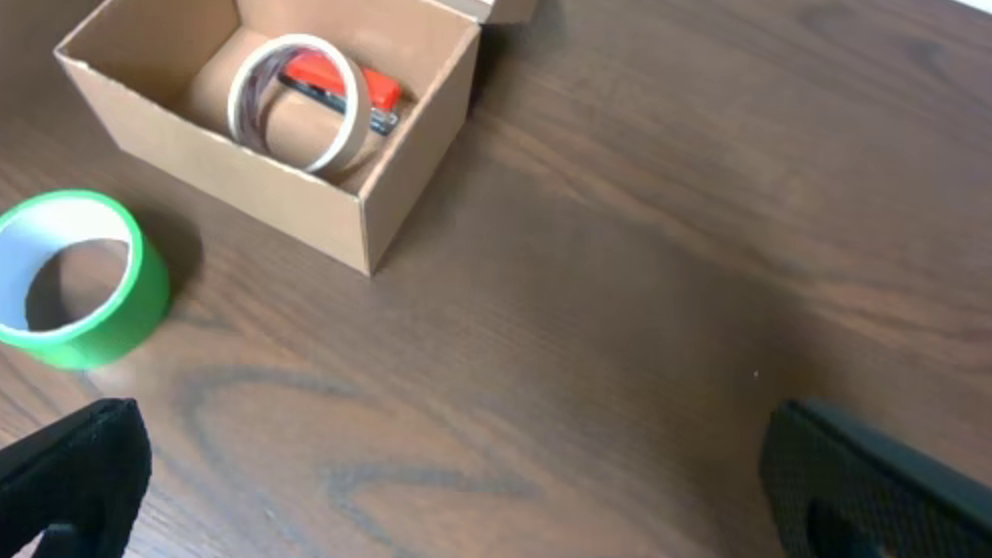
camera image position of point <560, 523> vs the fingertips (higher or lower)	lower
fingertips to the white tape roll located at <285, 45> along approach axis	33.9 cm
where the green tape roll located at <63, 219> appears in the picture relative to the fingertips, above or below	above
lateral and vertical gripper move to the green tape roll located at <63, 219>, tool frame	22.4 cm to the left; 8.8 cm down
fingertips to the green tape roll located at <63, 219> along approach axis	26.1 cm
